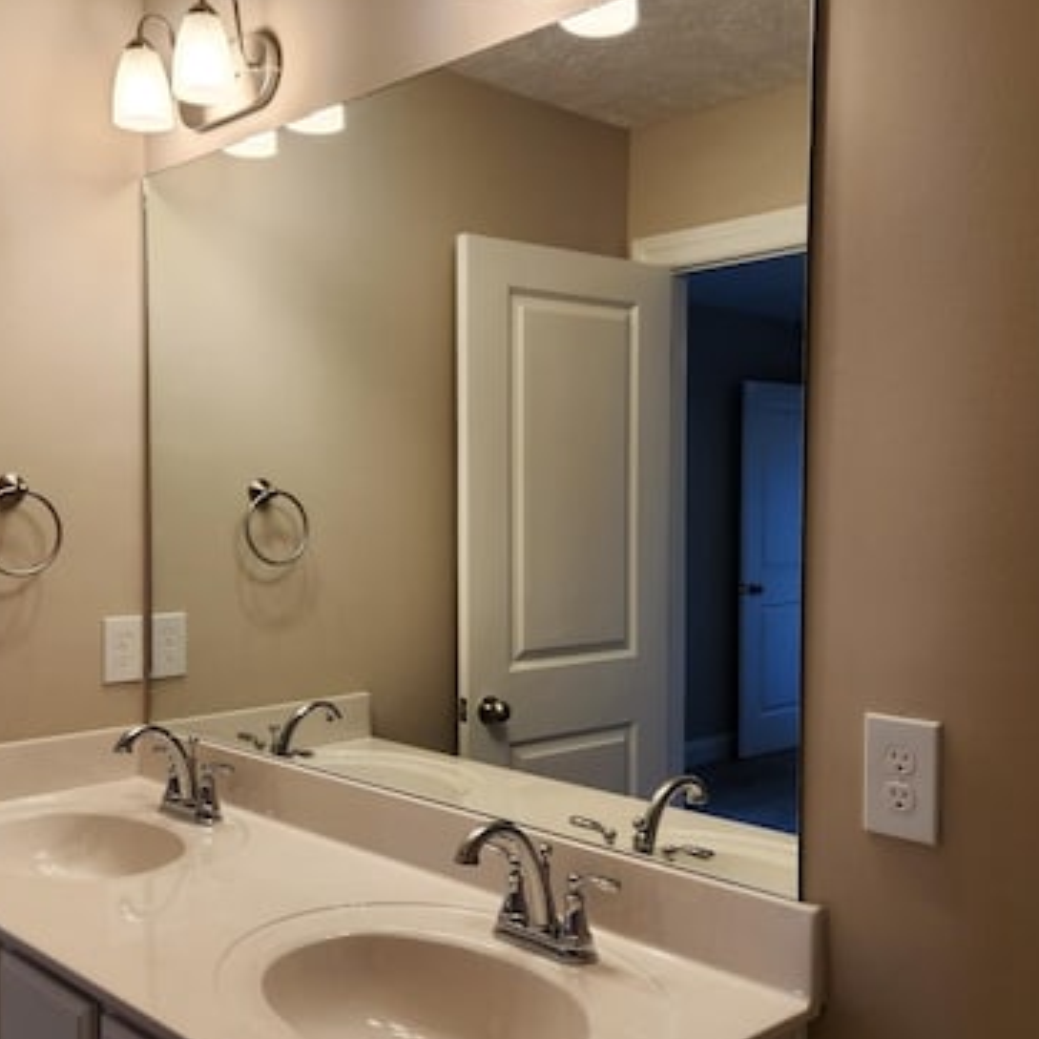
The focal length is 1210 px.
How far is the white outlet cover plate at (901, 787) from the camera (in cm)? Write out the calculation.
Edges: (904, 716), (901, 840)
True span: about 12.2 cm
Span in pixels = sqrt((904 - 901)^2 + (840 - 716)^2) = 124 px
Depth = focal length * true span / span in pixels = 1210 * 12.2 / 124 = 119.0 cm
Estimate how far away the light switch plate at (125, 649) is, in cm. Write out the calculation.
Edges: (122, 615), (123, 684)
True span: about 12.4 cm
Span in pixels = sqrt((123 - 122)^2 + (684 - 615)^2) = 69 px
Depth = focal length * true span / span in pixels = 1210 * 12.4 / 69 = 217.4 cm
